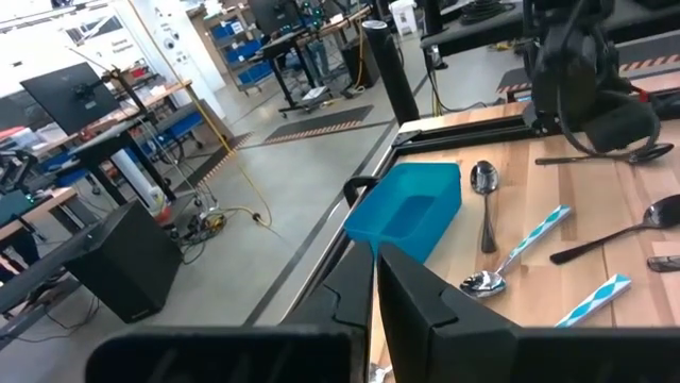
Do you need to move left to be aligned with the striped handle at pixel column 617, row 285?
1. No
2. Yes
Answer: 1. No
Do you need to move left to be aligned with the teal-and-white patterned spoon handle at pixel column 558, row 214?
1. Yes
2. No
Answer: 2. No
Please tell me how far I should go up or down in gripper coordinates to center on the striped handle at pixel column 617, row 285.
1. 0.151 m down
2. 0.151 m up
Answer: 1. 0.151 m down
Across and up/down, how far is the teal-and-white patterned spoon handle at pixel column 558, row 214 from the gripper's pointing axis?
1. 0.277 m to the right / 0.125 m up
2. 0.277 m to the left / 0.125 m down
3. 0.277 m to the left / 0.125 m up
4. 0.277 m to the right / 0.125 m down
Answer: 4. 0.277 m to the right / 0.125 m down
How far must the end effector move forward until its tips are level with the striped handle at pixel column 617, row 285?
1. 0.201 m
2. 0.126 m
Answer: 1. 0.201 m
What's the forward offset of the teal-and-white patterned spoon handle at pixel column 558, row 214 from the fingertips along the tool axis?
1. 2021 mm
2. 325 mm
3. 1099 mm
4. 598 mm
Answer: 2. 325 mm
